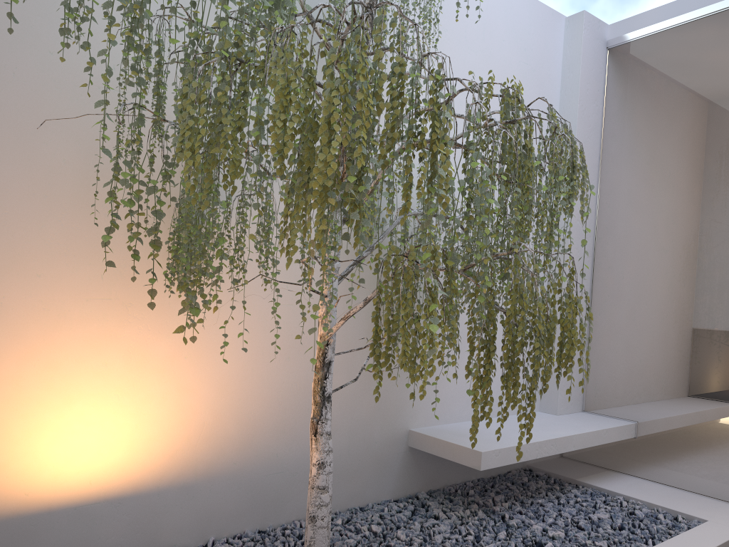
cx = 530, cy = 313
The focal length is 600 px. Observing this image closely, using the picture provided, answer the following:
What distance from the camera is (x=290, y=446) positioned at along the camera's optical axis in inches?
124

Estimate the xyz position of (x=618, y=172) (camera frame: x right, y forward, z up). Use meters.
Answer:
(0.61, 4.45, 1.05)

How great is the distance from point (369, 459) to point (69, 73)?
2.32 m

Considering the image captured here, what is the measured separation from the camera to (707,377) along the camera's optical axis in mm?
3893

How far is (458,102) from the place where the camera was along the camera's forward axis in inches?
150

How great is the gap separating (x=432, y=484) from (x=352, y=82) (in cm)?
279

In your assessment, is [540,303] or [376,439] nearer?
[540,303]

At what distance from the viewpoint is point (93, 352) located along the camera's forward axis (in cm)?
252

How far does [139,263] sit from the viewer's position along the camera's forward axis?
2623 mm

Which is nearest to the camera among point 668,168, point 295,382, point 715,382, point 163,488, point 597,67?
point 163,488

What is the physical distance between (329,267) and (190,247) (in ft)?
1.79

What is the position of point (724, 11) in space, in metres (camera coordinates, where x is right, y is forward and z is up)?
(1.21, 3.90, 1.97)

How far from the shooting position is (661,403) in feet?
13.5

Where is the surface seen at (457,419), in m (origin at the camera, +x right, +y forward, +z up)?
(-0.49, 3.96, -0.69)

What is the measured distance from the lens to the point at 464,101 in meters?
3.85

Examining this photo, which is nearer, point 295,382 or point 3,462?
point 3,462

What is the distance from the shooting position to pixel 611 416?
441cm

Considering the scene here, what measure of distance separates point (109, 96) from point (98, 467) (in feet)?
5.15

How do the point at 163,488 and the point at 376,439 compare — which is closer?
the point at 163,488

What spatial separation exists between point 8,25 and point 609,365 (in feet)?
12.1

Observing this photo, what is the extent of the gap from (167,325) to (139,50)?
123 centimetres

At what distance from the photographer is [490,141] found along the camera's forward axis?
2433mm

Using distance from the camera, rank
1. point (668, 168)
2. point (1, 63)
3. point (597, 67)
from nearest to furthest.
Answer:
point (1, 63), point (668, 168), point (597, 67)
